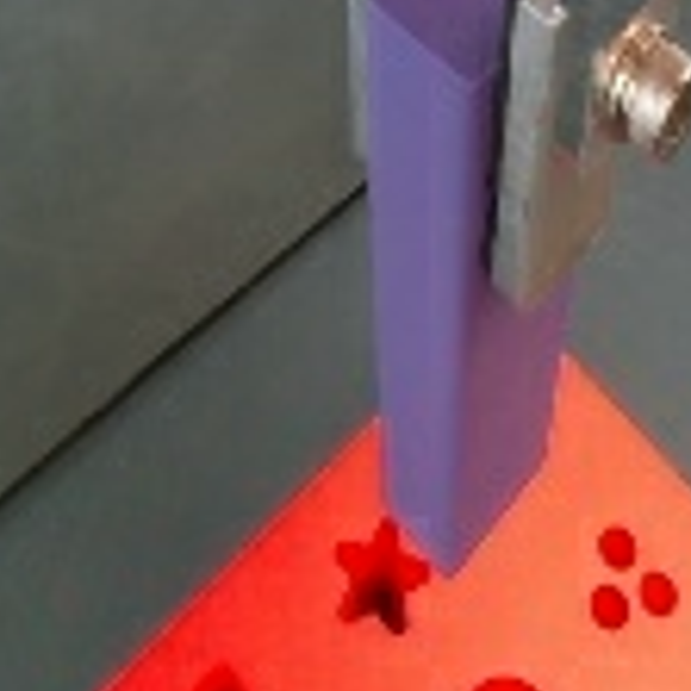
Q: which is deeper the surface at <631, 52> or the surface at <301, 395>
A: the surface at <301, 395>
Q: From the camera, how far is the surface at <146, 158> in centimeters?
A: 45.9 centimetres
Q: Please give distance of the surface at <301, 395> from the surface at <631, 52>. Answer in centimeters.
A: 36.5 centimetres
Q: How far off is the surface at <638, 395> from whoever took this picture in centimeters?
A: 46.5 centimetres
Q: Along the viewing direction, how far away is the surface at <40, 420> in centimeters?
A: 44.3 centimetres
